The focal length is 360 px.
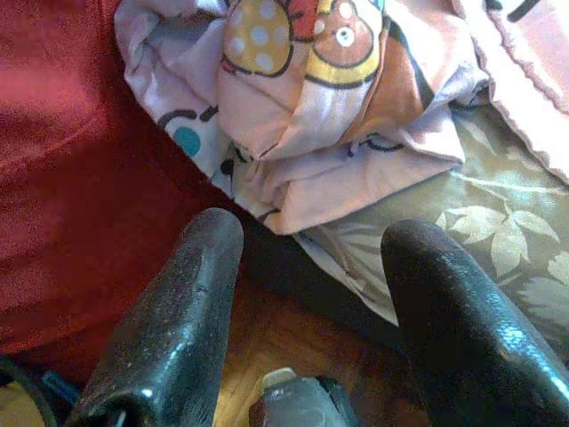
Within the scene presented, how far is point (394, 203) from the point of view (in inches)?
12.64

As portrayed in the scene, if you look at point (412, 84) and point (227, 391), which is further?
point (227, 391)

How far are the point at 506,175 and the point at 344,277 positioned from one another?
20.9 cm

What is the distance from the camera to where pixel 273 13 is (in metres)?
0.267

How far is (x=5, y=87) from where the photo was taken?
0.226 metres

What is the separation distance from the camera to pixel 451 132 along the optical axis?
29.2cm

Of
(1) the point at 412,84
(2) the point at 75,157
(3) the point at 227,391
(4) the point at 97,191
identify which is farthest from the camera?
(3) the point at 227,391

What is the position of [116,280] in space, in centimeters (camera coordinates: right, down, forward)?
(-19.8, 7.9, 42.1)

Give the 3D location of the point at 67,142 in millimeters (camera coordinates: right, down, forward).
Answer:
(-177, -58, 290)

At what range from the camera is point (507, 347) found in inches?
2.19

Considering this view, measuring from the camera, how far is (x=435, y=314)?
0.236ft

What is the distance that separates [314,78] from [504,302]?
0.206 m

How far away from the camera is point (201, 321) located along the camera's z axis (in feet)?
0.198

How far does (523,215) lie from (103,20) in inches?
15.04

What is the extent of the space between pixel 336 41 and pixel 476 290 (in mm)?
216

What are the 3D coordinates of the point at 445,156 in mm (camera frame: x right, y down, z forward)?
(132, -47, 291)

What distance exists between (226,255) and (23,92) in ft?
0.799

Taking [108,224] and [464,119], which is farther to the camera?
[108,224]

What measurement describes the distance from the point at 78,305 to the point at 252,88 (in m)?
0.308

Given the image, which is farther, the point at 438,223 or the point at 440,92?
the point at 438,223

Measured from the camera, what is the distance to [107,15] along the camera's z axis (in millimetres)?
293

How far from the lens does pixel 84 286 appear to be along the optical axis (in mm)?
388

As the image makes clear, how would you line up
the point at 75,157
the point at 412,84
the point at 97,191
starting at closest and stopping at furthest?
1. the point at 412,84
2. the point at 75,157
3. the point at 97,191
